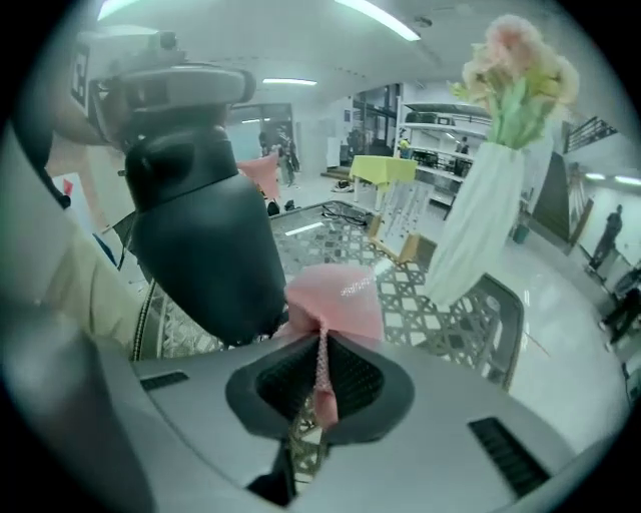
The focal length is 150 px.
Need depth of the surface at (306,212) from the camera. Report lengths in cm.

48

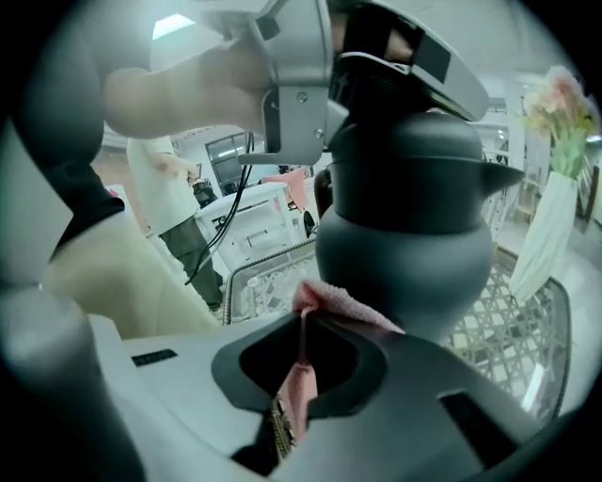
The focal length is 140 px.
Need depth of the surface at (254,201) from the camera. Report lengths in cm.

85

